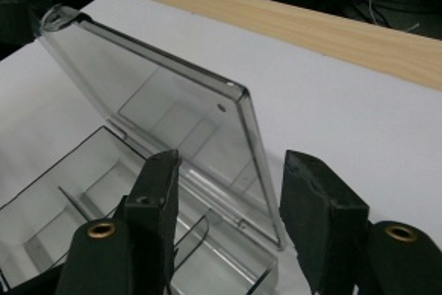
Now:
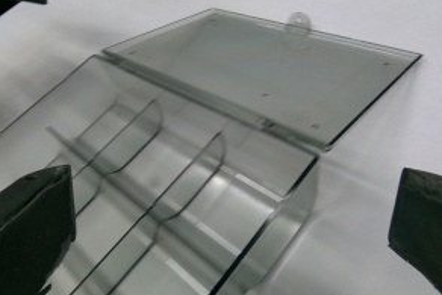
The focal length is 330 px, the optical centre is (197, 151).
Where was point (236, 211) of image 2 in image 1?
[213, 283]
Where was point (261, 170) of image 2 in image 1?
[236, 248]
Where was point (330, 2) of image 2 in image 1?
[312, 87]
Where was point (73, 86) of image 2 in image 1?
[83, 154]
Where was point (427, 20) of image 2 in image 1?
[388, 120]
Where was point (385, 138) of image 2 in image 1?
hidden
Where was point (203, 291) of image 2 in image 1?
out of view
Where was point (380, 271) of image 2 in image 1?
out of view
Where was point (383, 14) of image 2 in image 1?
[354, 108]
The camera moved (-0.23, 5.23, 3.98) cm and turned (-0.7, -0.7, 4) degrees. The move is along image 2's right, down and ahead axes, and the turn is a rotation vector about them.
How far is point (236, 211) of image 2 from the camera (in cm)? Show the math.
Match in image 1: (213, 283)
Lens distortion: small
Without the rotation = (213, 283) rotated by (0.7, 0.7, -4) degrees = (226, 277)
Disparity in y = 277 - 211 = 66 px
Pixels from centre = 277 - 151 = 126 px
Depth = (focal length * move down - pixels from centre * move ahead) / disparity = (330 * 5.23 - 126 * 3.98) / 66 = (1725.9 - 501.48) / 66 = 1224.42 / 66 = 18.6 cm
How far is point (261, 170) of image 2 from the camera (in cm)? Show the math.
Match in image 1: (236, 248)
Lens distortion: small
Without the rotation = (236, 248) rotated by (0.7, 0.7, -4) degrees = (246, 241)
Disparity in y = 241 - 170 = 71 px
Pixels from centre = 241 - 151 = 90 px
Depth = (focal length * move down - pixels from centre * move ahead) / disparity = (330 * 5.23 - 90 * 3.98) / 71 = (1725.9 - 358.2) / 71 = 1367.7 / 71 = 19.3 cm
